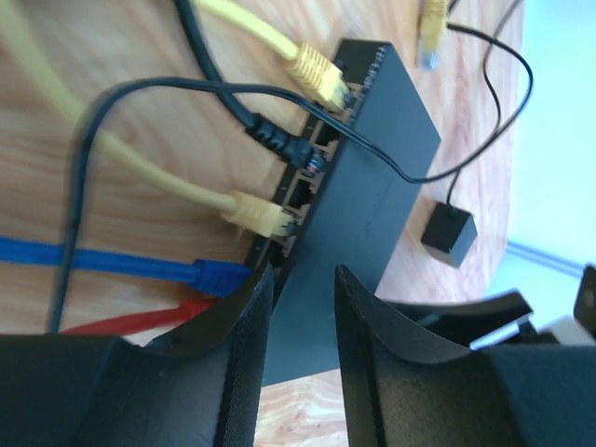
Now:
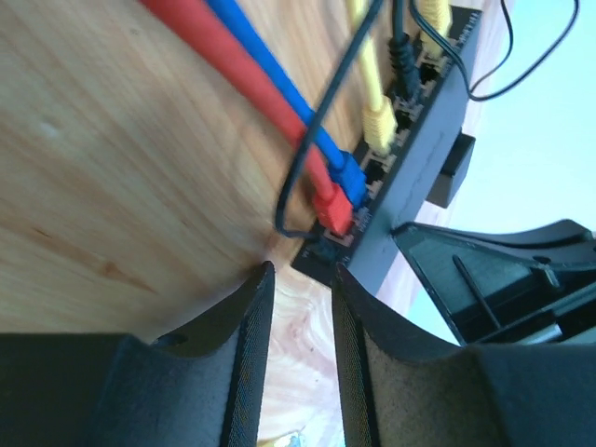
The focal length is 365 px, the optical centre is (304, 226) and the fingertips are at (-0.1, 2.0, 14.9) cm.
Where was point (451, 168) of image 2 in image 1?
[443, 242]
